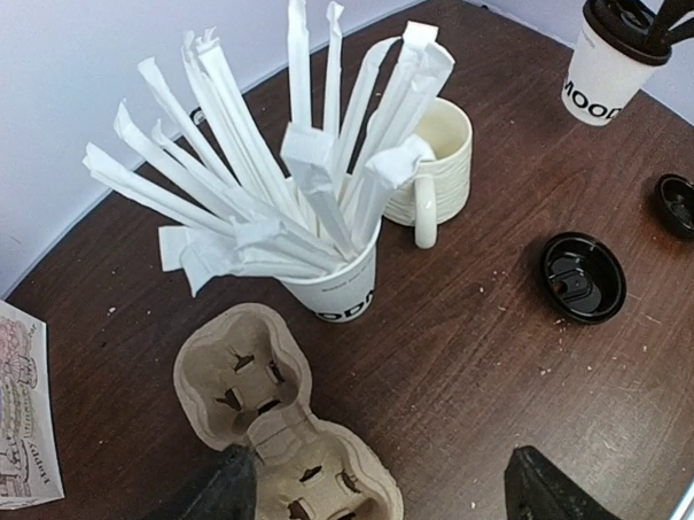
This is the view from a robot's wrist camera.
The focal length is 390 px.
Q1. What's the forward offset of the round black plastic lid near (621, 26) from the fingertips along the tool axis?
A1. Still 0.225 metres.

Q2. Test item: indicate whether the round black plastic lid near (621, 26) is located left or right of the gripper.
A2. Going by the photo, right.

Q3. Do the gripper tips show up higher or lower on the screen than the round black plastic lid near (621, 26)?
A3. The gripper tips are lower in the camera image.

